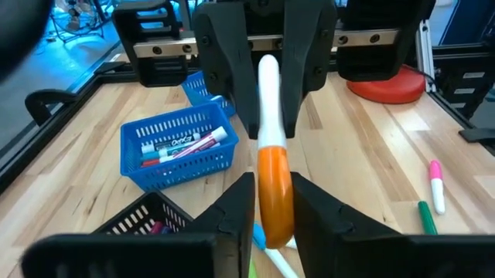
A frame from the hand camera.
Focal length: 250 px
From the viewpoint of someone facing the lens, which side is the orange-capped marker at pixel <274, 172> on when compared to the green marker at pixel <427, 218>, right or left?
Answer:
Right.
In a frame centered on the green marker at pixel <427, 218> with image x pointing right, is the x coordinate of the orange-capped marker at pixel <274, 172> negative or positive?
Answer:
Negative.
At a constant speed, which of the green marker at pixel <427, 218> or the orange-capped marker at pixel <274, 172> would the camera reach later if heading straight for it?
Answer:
The green marker.
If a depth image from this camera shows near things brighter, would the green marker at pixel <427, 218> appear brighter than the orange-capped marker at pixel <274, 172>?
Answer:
No.
